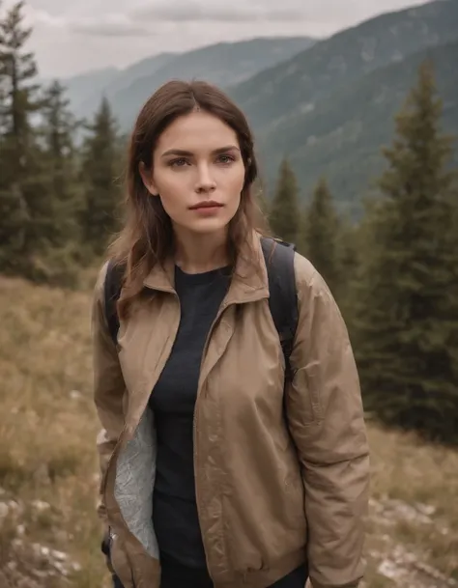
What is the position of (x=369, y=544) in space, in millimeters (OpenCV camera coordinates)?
(1055, 1879, 4504)

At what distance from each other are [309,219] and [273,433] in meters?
25.6

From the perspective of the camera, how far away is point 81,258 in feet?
66.0

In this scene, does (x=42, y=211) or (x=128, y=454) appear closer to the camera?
(x=128, y=454)

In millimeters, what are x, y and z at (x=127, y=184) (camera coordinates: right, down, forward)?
(-404, -432, 2375)

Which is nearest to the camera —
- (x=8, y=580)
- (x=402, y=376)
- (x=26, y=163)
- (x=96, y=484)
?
(x=8, y=580)

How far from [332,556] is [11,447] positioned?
3235mm

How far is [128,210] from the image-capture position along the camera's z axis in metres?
2.43

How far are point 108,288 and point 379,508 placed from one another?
160 inches

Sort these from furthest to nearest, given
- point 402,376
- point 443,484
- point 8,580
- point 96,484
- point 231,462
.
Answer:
point 402,376 > point 443,484 > point 96,484 > point 8,580 > point 231,462

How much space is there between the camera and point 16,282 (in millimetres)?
14227

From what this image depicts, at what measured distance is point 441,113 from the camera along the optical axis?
13.2 m

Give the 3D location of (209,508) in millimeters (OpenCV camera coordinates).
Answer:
(-67, 730, 2043)

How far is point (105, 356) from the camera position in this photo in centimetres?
234

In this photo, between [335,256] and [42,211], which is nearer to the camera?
[42,211]

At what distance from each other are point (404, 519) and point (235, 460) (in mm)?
3744

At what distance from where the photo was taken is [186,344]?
6.67 ft

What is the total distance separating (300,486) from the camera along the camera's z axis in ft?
6.98

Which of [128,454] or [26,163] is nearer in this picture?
[128,454]

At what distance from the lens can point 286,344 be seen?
77.0 inches

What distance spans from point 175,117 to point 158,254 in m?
0.50

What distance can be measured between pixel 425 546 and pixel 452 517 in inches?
42.4

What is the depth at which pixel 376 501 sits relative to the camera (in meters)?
5.51
